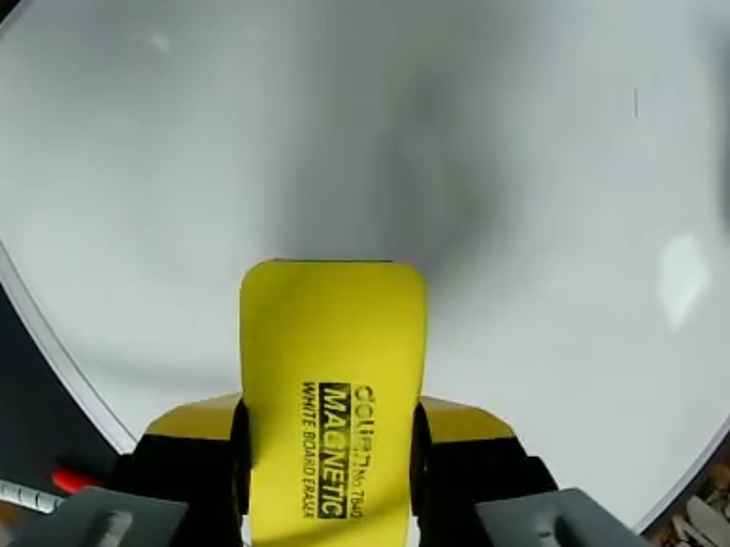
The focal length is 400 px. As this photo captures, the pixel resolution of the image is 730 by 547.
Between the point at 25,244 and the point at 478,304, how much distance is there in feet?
0.79

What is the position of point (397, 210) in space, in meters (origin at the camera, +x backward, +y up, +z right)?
(-0.172, 0.027, 0.014)

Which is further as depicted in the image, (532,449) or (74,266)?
(532,449)

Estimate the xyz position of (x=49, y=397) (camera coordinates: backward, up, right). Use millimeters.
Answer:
(-174, -81, -183)

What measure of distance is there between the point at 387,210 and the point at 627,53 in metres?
0.18

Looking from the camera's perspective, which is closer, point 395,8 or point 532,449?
point 395,8

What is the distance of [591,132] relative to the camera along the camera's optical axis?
6.83 inches

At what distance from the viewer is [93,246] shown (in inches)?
6.50

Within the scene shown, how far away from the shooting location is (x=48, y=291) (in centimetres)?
16.6

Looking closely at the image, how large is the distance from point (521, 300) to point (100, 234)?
20.7cm

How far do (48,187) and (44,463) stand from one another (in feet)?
0.60

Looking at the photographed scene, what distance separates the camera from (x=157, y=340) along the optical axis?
0.17m

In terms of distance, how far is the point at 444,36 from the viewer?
0.16 metres

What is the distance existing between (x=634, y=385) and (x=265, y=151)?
0.24 m

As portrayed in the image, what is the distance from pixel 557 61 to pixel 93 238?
0.838ft

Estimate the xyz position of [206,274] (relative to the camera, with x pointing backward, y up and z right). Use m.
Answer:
(-0.170, -0.001, -0.071)

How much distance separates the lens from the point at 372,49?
0.536ft

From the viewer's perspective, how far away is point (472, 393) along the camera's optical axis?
0.18m

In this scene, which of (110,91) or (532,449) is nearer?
(110,91)

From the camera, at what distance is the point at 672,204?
181 millimetres

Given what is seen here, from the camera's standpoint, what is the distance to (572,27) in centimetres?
16.7
